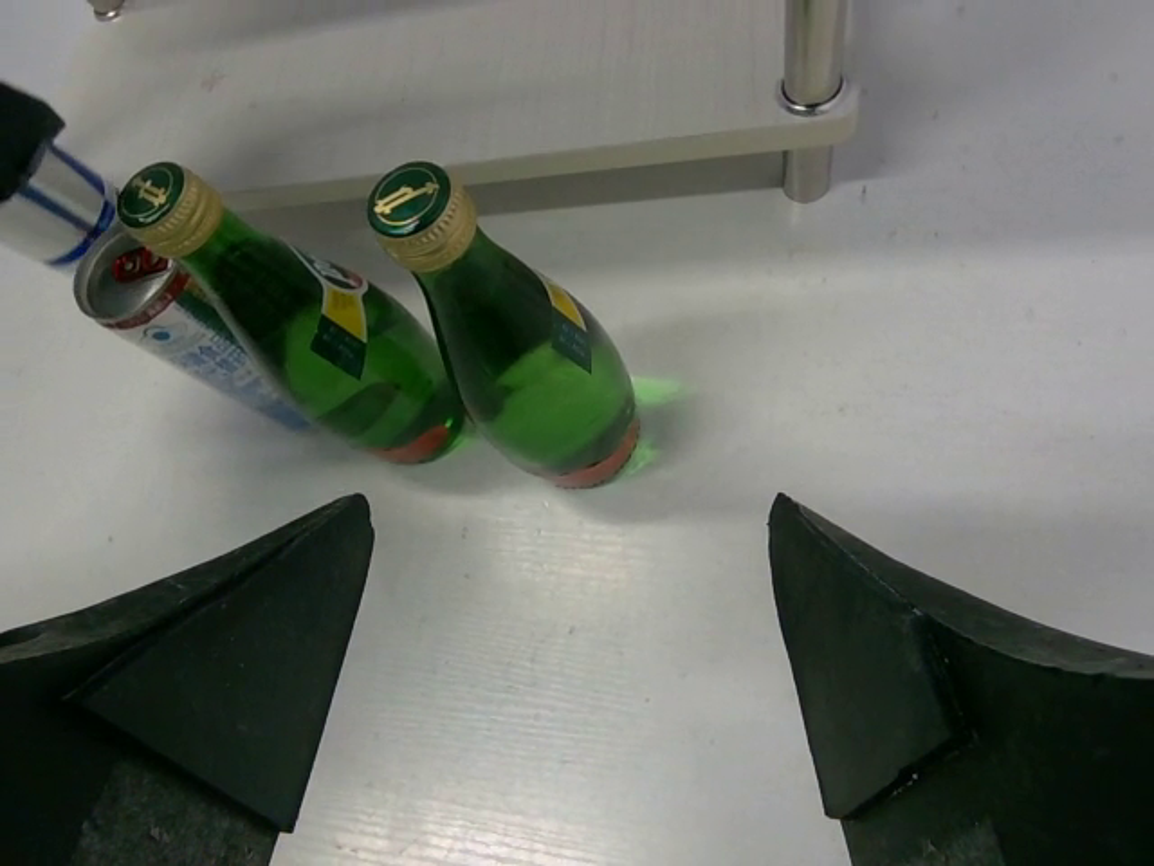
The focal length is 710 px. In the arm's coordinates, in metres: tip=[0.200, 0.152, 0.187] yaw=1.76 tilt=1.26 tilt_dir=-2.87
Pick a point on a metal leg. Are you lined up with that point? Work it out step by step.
Metal leg: at (819, 67)
Spot straight below the gripper: (691, 617)
Gap right in the picture ≈ 0.078 m
Gap up in the picture ≈ 0.214 m
Picture right, in the arm's axes = (cos(yaw), sin(yaw)) = (cos(1.76), sin(1.76)) = (-0.188, 0.982)
Picture up, in the arm's axes = (-sin(yaw), cos(yaw)) = (-0.982, -0.188)
Move = gap right × picture right + gap up × picture up = 0.078 × (-0.188, 0.982) + 0.214 × (-0.982, -0.188) = (-0.225, 0.036) m
Target = tip + move = (0.200, 0.152) + (-0.225, 0.036) = (-0.025, 0.188) m
Distance to move = √((-0.225)² + 0.036²) = 0.228 m
Lined up (within 0.02 m)? 0.228 ≥ 0.02, so no
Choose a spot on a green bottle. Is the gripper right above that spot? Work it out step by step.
Green bottle: at (327, 334)
Spot straight below the gripper: (691, 617)
Gap right in the picture ≈ -0.118 m
Gap up in the picture ≈ 0.096 m
Picture right, in the arm's axes = (cos(yaw), sin(yaw)) = (cos(1.76), sin(1.76)) = (-0.188, 0.982)
Picture up, in the arm's axes = (-sin(yaw), cos(yaw)) = (-0.982, -0.188)
Move = gap right × picture right + gap up × picture up = -0.118 × (-0.188, 0.982) + 0.096 × (-0.982, -0.188) = (-0.072, -0.134) m
Target = tip + move = (0.200, 0.152) + (-0.072, -0.134) = (0.128, 0.018) m
Distance to move = √((-0.072)² + (-0.134)²) = 0.152 m
Lined up (within 0.02 m)? 0.152 ≥ 0.02, so no
